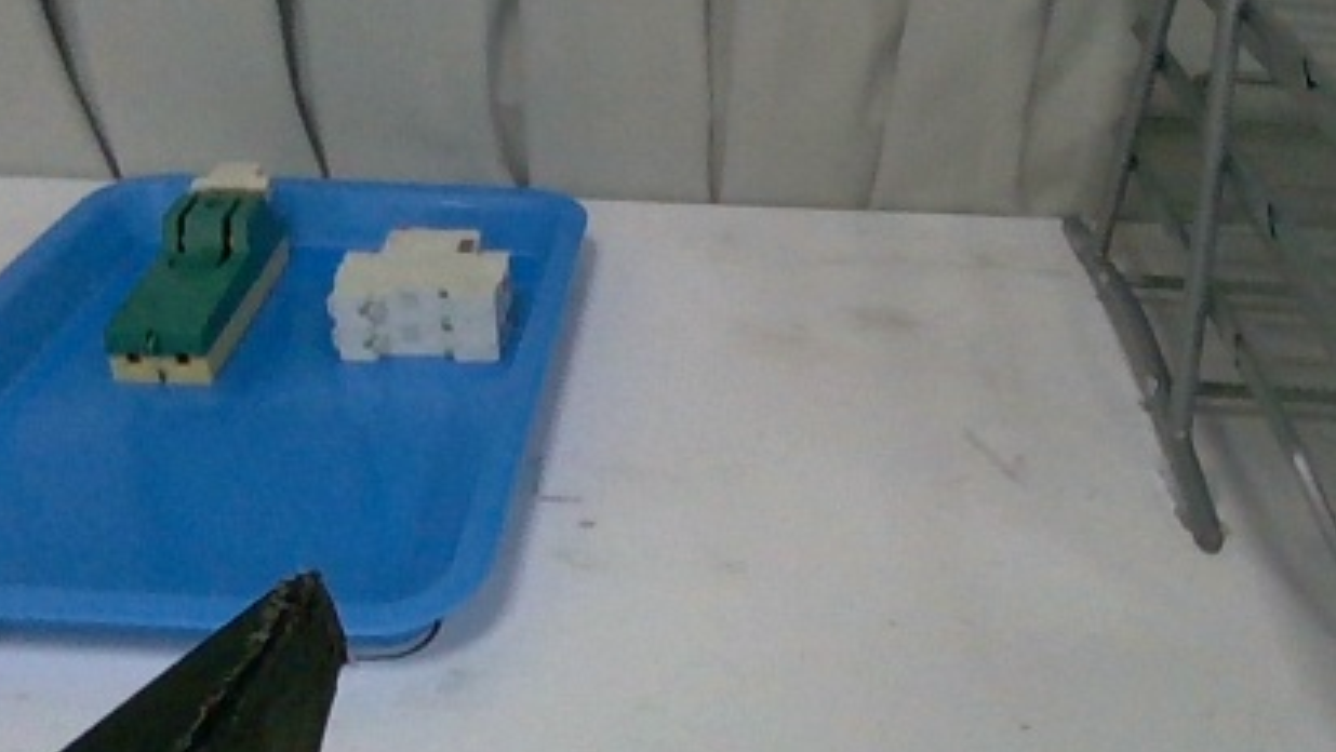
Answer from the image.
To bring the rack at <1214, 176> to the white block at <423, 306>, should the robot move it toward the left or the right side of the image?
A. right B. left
B
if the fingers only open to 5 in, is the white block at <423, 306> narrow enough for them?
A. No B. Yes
B
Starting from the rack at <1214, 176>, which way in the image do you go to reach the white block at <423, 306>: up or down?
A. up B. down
B
